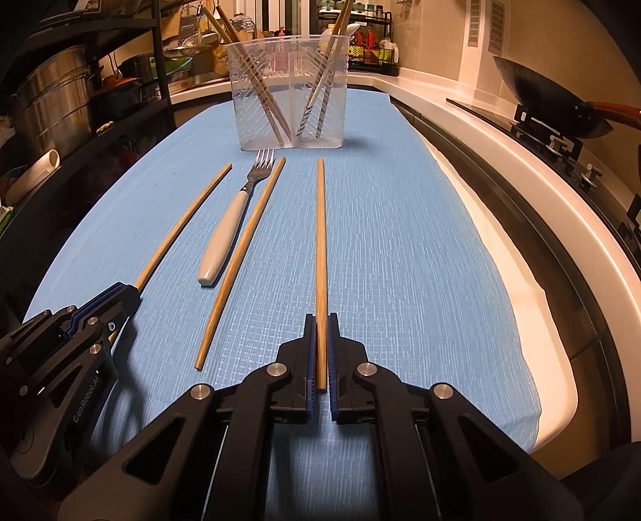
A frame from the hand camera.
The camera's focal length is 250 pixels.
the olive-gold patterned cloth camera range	Not visible.
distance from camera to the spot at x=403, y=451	0.044 m.
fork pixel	x=236, y=217
